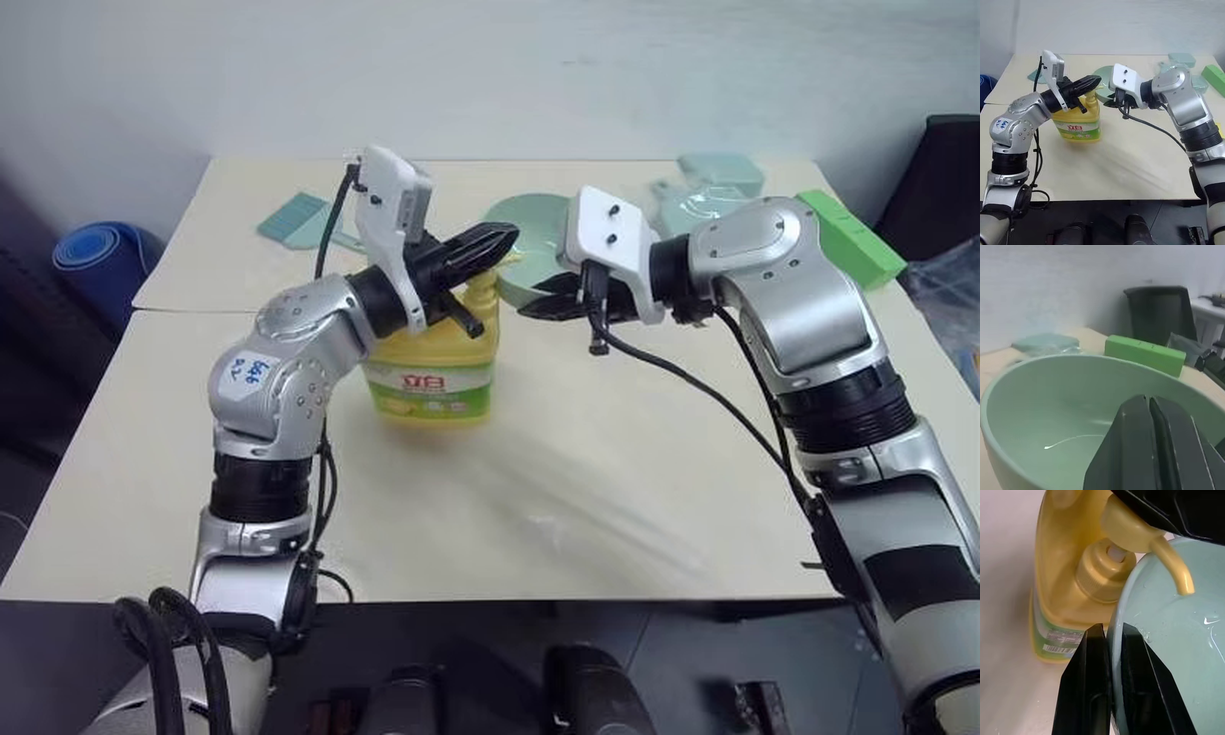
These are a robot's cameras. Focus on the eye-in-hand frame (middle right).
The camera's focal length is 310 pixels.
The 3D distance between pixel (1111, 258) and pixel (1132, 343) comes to 29 cm.
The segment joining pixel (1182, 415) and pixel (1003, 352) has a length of 66 cm.
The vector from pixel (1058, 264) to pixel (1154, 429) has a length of 71 cm.
